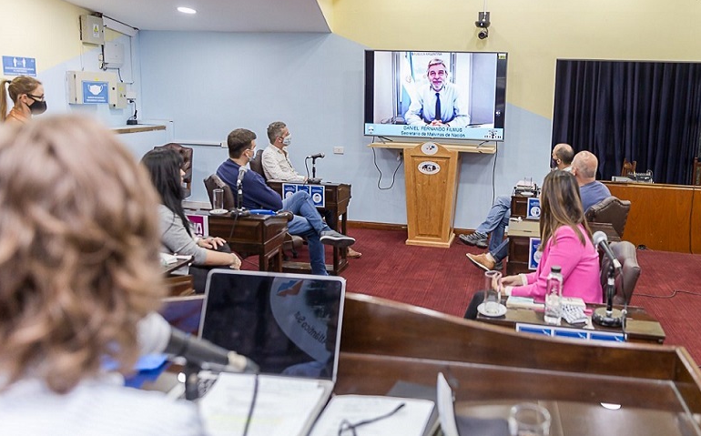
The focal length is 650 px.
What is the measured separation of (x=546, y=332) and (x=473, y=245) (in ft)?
13.2

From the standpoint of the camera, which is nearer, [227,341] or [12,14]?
[227,341]

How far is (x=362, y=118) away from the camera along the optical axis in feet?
22.8

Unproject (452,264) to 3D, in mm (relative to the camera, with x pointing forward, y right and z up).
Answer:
(5784, 911, -413)

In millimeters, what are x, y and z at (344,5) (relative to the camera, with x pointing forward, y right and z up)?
(6780, -62, 2220)

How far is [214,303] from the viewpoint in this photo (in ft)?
4.79

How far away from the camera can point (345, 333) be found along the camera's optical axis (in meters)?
1.49

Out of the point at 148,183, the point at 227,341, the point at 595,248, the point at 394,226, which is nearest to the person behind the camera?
the point at 148,183

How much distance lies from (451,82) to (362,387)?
540 centimetres

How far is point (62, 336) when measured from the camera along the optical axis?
60 cm

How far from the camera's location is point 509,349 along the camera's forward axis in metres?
1.44

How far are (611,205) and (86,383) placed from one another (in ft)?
14.5

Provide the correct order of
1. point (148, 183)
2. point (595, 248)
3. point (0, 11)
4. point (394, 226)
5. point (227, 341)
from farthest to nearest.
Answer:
point (394, 226) > point (0, 11) > point (595, 248) > point (227, 341) > point (148, 183)

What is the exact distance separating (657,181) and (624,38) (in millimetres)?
2440

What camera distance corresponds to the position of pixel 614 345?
4.65 feet

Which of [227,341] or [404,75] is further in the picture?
[404,75]

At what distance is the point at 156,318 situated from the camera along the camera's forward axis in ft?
2.93

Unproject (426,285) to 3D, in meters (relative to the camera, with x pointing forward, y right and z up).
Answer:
(5.15, 0.60, -0.53)

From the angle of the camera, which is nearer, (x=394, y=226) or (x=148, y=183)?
(x=148, y=183)

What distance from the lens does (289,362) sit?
1.40 m

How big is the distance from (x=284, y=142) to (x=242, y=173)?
1523 mm

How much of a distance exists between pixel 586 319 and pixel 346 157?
5049mm

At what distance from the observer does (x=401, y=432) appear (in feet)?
3.76
